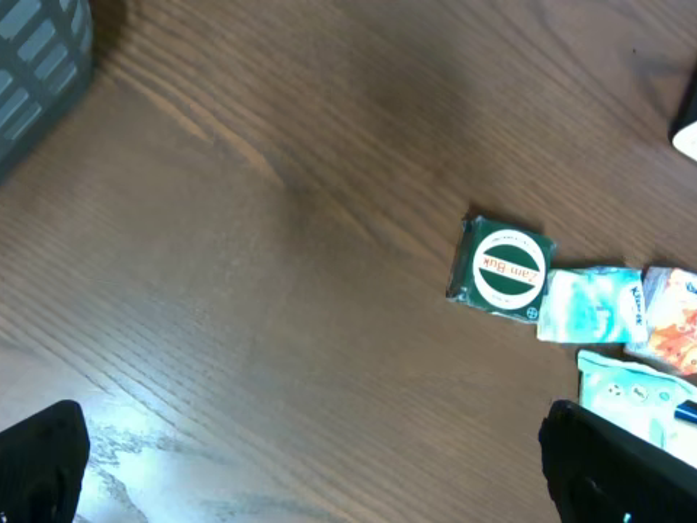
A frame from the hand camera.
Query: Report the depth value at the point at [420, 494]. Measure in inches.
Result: Roughly 13.4 in from the viewpoint.
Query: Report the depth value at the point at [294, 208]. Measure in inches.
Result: Roughly 13.2 in from the viewpoint.
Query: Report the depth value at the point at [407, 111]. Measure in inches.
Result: Roughly 14.2 in from the viewpoint.
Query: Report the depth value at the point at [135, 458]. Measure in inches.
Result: Roughly 11.7 in from the viewpoint.
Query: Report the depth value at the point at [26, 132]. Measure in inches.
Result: Roughly 10.7 in from the viewpoint.
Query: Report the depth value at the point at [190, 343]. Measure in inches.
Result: Roughly 12.3 in from the viewpoint.
